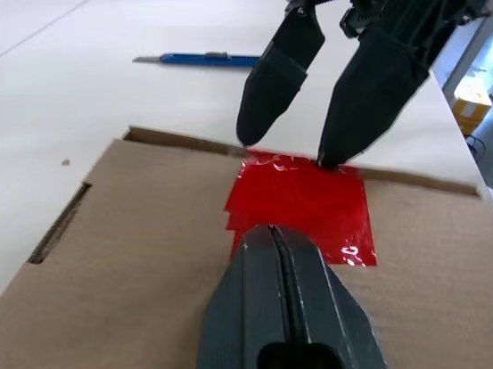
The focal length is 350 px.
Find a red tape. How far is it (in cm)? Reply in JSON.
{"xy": [305, 203], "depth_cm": 12.2}
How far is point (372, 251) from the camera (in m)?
0.110
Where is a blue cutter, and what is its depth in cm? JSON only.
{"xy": [198, 61], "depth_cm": 33.1}
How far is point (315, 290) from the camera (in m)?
0.065
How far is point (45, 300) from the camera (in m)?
0.092
